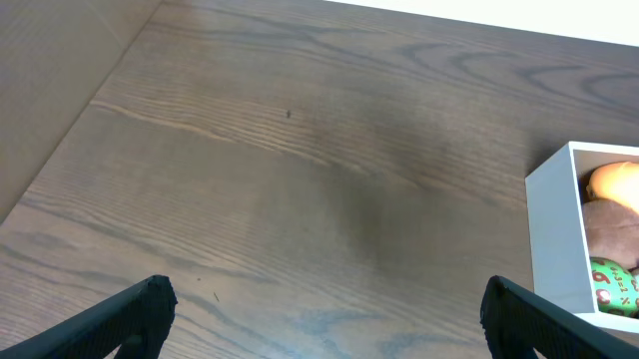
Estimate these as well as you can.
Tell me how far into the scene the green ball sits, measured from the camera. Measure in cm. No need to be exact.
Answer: 32 centimetres.
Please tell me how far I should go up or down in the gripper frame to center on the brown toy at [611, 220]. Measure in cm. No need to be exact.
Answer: 12 centimetres down.
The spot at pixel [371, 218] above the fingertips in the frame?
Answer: Yes.
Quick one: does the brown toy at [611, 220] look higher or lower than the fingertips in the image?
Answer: Higher.
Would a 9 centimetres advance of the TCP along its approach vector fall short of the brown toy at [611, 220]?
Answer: Yes.
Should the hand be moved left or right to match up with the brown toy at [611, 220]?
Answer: Right.
